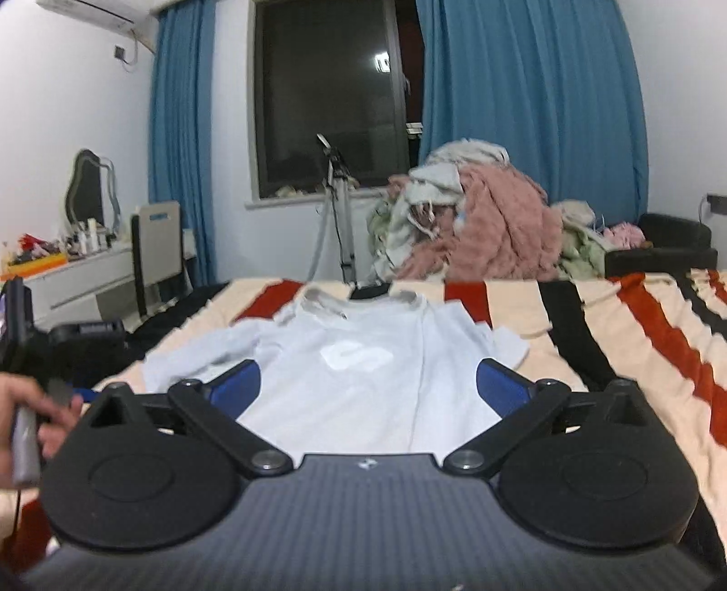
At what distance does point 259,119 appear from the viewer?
1853 mm

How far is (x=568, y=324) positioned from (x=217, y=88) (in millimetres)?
2242

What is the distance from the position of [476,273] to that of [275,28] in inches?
77.51

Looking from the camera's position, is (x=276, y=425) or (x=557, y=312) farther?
(x=557, y=312)

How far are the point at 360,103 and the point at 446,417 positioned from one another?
6.247 feet

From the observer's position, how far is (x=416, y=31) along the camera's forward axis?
5.335 feet

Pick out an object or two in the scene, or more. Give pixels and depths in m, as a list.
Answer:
- striped bed (636, 328): 0.472 m

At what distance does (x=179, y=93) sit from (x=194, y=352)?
79.93 inches

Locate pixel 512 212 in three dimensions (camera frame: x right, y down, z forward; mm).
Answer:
(527, -261, 1161)

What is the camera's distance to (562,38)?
1326 mm

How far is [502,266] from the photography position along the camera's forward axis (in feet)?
3.72

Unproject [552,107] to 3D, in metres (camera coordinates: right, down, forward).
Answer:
(0.987, -0.951, 1.457)

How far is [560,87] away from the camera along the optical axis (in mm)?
1428

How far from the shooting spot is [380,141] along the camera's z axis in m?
1.85

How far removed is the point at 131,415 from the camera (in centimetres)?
6.4

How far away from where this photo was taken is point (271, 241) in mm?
1967

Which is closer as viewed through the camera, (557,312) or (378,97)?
(557,312)

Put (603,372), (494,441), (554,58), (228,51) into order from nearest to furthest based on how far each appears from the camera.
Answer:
(494,441), (603,372), (554,58), (228,51)
